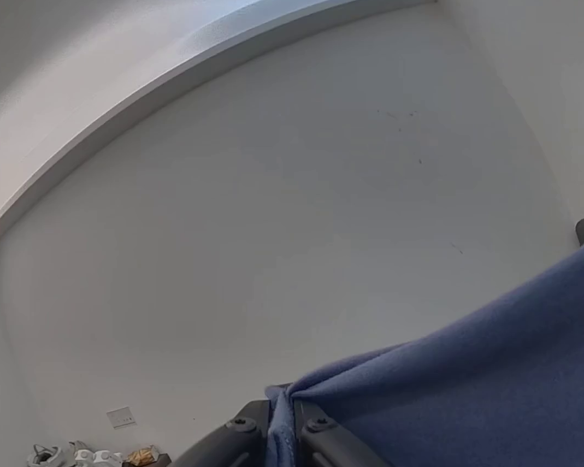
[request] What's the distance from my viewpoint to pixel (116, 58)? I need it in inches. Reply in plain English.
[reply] The camera sees pixel (116, 58) at a depth of 53.4in.
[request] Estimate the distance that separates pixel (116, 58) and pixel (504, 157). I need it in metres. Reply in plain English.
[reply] Pixel (116, 58) and pixel (504, 157) are 2.002m apart.
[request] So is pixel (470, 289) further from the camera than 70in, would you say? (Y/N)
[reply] N
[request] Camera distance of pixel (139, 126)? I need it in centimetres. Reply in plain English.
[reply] Pixel (139, 126) sits 142.9cm from the camera.
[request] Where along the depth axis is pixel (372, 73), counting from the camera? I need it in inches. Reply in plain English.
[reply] From the viewpoint of this photo, pixel (372, 73) is 51.5in away.
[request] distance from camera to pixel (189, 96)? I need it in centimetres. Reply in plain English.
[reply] The camera is separated from pixel (189, 96) by 140.9cm.
